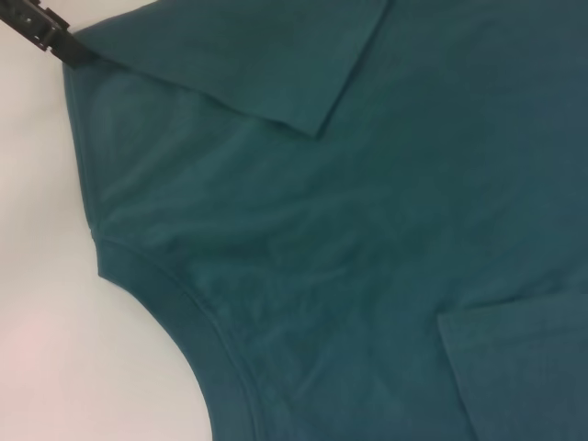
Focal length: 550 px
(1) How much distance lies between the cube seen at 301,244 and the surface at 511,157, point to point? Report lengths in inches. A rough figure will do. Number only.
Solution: not in frame
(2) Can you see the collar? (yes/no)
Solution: yes
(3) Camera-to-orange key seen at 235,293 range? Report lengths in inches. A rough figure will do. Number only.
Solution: no orange key in this image
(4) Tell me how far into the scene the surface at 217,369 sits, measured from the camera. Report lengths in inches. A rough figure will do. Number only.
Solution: 12
